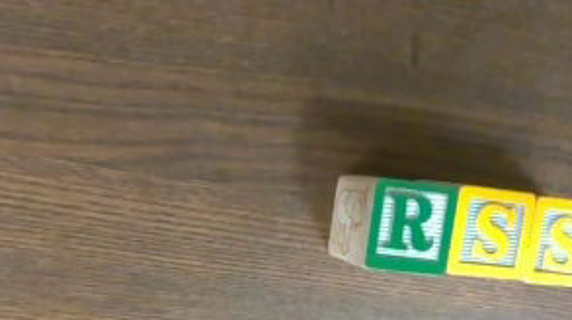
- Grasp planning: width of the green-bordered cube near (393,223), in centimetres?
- 3.9 centimetres
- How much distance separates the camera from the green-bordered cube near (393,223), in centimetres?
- Approximately 20.5 centimetres.
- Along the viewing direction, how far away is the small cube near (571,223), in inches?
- Depth: 8.7 inches.
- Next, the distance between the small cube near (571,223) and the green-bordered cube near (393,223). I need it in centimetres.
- Just about 6.8 centimetres.
